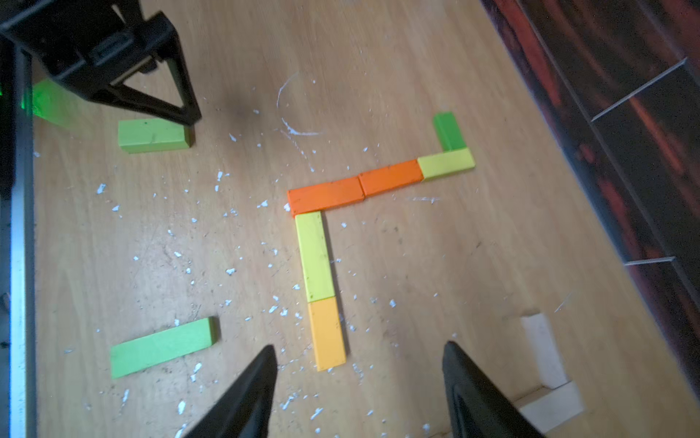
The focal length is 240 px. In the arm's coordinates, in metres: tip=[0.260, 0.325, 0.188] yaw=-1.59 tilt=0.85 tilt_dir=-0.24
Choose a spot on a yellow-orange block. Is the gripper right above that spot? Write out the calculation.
Yellow-orange block: pixel (327, 333)
Going straight down, the gripper lands at: (313, 330)
Offset right in the picture ≈ 0.014 m
Offset up in the picture ≈ -0.003 m
Picture right, in the arm's axes = (cos(yaw), sin(yaw)) = (cos(-1.59), sin(-1.59)) = (-0.019, -1.000)
Picture up, in the arm's axes = (-sin(yaw), cos(yaw)) = (1.000, -0.019)
Move = offset right × picture right + offset up × picture up = 0.014 × (-0.019, -1.000) + (-0.003) × (1.000, -0.019) = (-0.003, -0.014) m
Goal = tip + move = (0.260, 0.325) + (-0.003, -0.014) = (0.257, 0.311) m
Distance to move = √((-0.003)² + (-0.014)²) = 0.014 m
Lined up (within 0.02 m)? 0.014 < 0.02, so yes
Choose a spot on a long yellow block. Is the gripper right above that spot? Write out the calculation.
Long yellow block: pixel (315, 255)
Going straight down, the gripper lands at: (313, 330)
Offset right in the picture ≈ -0.003 m
Offset up in the picture ≈ 0.071 m
Picture right, in the arm's axes = (cos(yaw), sin(yaw)) = (cos(-1.59), sin(-1.59)) = (-0.019, -1.000)
Picture up, in the arm's axes = (-sin(yaw), cos(yaw)) = (1.000, -0.019)
Move = offset right × picture right + offset up × picture up = -0.003 × (-0.019, -1.000) + 0.071 × (1.000, -0.019) = (0.071, 0.002) m
Goal = tip + move = (0.260, 0.325) + (0.071, 0.002) = (0.331, 0.327) m
Distance to move = √(0.071² + 0.002²) = 0.071 m
Lined up (within 0.02 m)? 0.071 ≥ 0.02, so no
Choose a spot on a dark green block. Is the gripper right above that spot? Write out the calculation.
Dark green block: pixel (448, 131)
Going straight down, the gripper lands at: (313, 330)
Offset right in the picture ≈ 0.183 m
Offset up in the picture ≈ 0.257 m
Picture right, in the arm's axes = (cos(yaw), sin(yaw)) = (cos(-1.59), sin(-1.59)) = (-0.019, -1.000)
Picture up, in the arm's axes = (-sin(yaw), cos(yaw)) = (1.000, -0.019)
Move = offset right × picture right + offset up × picture up = 0.183 × (-0.019, -1.000) + 0.257 × (1.000, -0.019) = (0.254, -0.188) m
Goal = tip + move = (0.260, 0.325) + (0.254, -0.188) = (0.514, 0.137) m
Distance to move = √(0.254² + (-0.188)²) = 0.316 m
Lined up (within 0.02 m)? 0.316 ≥ 0.02, so no
